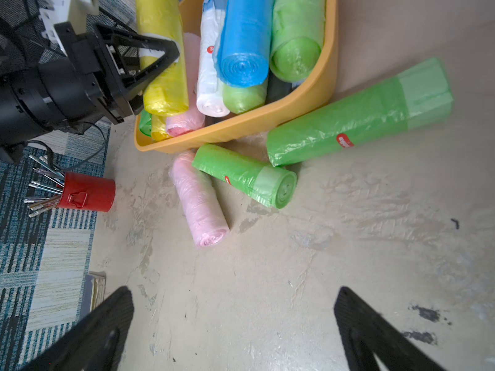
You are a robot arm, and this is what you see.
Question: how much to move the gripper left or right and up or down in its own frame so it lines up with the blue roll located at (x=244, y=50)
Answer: right: 0.3 inches / up: 4.0 inches

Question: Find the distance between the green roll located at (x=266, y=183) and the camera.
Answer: 9.0 inches

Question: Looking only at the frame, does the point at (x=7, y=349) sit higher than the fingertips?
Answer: no

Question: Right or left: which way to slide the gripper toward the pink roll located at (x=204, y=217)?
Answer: left

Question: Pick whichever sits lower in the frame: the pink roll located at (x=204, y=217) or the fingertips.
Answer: the fingertips

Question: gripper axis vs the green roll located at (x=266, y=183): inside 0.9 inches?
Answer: no

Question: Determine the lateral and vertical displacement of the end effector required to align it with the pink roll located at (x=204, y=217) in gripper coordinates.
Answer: left: 1.6 inches / down: 3.0 inches

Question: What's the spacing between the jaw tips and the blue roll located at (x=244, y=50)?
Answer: 6.7 inches

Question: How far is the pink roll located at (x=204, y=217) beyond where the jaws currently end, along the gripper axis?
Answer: 6.8 inches

